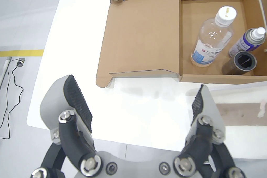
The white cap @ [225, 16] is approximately 2.9 centimeters in width.
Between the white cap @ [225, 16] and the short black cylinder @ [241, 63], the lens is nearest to the white cap.
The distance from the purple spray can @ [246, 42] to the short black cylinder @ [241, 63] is 5.0 centimeters.
